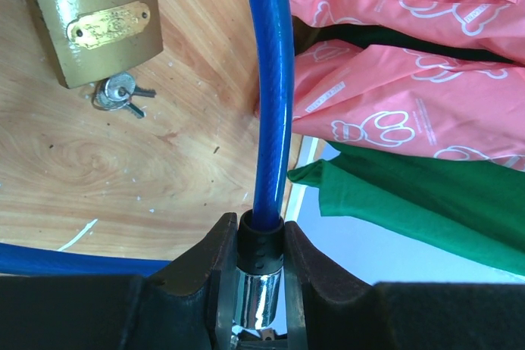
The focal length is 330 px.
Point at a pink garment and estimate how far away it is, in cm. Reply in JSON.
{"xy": [395, 100], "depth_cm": 24.2}
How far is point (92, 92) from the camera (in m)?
0.191
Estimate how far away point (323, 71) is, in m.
0.286
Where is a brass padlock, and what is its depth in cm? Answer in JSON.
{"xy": [105, 35], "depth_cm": 16.5}
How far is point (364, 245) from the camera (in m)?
0.748
